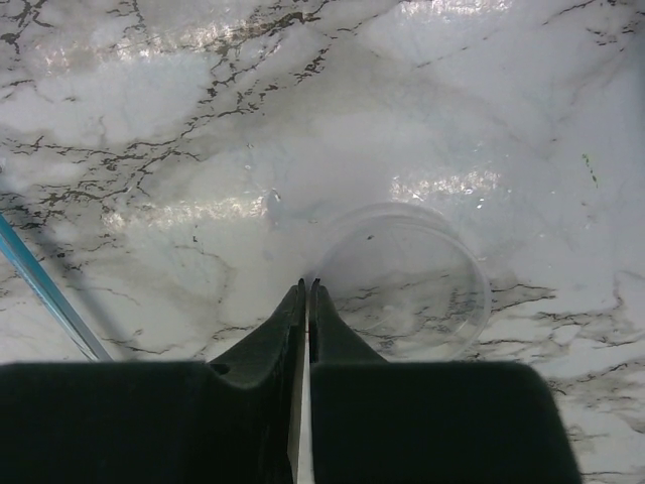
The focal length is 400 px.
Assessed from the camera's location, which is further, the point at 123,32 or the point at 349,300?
the point at 349,300

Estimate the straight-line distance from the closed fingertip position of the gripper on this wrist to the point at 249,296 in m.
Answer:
0.025

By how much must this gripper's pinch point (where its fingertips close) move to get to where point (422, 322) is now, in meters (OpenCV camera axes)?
(0.045, 0.011, 0.009)

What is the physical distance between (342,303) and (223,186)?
0.206 ft

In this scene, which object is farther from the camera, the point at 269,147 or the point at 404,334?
the point at 404,334

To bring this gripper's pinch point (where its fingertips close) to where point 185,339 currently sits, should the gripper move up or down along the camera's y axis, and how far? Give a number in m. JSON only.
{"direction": "down", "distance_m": 0.020}

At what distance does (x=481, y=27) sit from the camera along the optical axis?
0.368 ft

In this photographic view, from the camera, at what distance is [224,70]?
0.393 feet

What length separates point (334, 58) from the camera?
0.117 metres

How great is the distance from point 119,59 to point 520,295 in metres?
0.160

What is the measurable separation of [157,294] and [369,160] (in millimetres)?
98

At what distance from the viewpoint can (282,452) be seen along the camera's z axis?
76mm

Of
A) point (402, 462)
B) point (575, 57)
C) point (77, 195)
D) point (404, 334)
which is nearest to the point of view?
point (402, 462)

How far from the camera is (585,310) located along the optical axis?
0.499ft

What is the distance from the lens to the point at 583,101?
12.0cm

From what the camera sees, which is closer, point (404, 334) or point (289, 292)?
point (289, 292)

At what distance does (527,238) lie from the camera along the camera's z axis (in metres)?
0.140

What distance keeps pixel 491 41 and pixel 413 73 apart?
0.023 metres

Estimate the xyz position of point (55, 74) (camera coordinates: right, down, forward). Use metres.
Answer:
(-0.084, -0.053, 0.122)

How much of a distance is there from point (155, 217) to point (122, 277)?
0.031 metres

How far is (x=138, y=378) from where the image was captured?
34mm

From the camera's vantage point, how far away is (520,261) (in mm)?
144

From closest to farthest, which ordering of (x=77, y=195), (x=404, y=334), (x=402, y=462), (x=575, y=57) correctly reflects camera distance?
(x=402, y=462), (x=575, y=57), (x=77, y=195), (x=404, y=334)

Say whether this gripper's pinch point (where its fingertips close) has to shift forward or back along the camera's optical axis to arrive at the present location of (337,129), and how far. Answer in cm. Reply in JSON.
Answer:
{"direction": "back", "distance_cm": 2.3}

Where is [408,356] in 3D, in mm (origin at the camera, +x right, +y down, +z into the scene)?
(35, 47, 165)

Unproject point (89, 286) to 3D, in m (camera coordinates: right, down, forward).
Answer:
(-0.094, 0.017, 0.156)

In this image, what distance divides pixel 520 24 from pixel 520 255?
0.247ft
